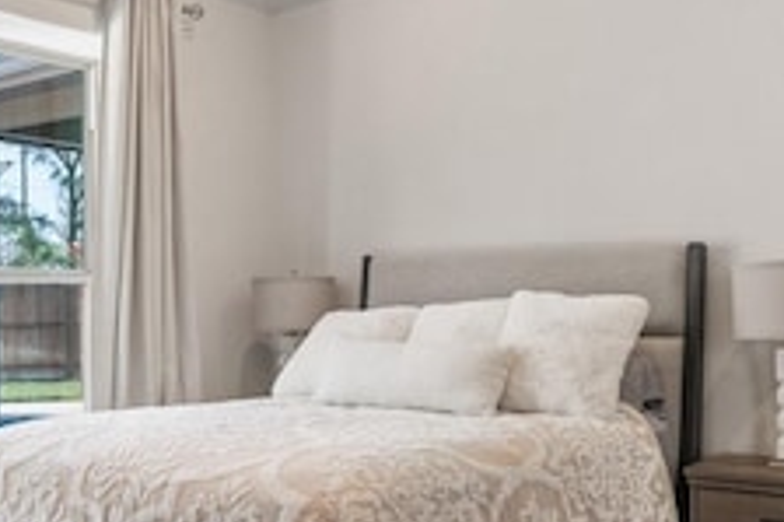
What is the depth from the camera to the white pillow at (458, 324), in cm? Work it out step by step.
Opposite edges: (411, 326), (506, 319)
Physical span parallel to the image plane ≈ 35.1 cm
Span in pixels = sqrt((506 - 411)^2 + (326 - 319)^2) = 95 px
Focal length ≈ 1060 px
Distance = focal length * physical span / span in pixels = 1060 * 35.1 / 95 = 391.6 cm
